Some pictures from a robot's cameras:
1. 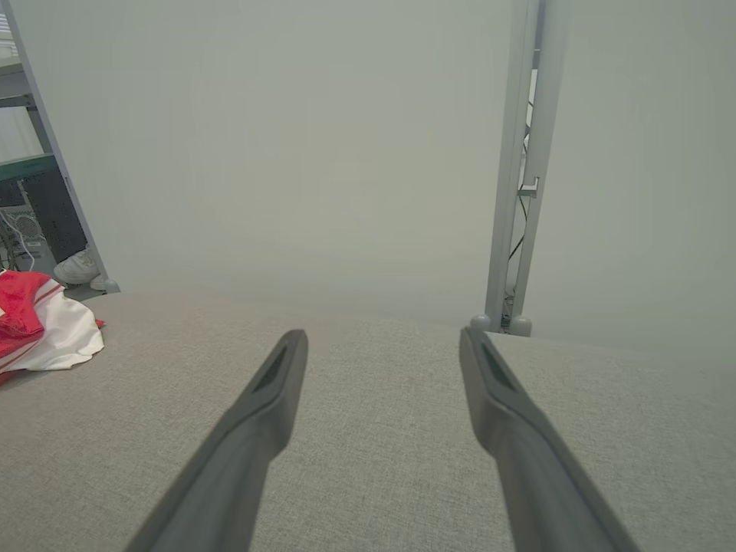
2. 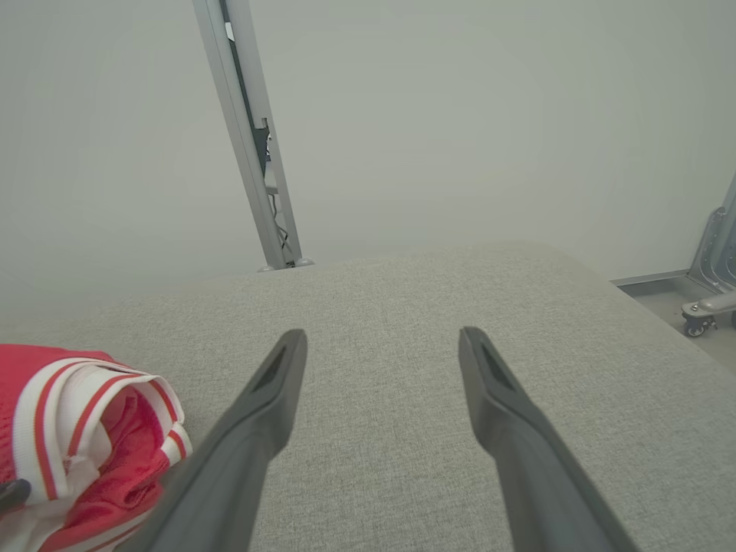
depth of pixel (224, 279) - 44.6 centimetres.
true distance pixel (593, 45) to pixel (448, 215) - 36.7 centimetres.
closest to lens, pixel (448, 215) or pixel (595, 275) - Pixel (595, 275).
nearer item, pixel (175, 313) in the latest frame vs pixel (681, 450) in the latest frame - Pixel (681, 450) in the latest frame.
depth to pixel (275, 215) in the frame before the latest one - 78.8 centimetres.
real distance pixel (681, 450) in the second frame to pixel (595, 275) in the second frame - 22.9 centimetres.
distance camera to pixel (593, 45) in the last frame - 64.6 centimetres.
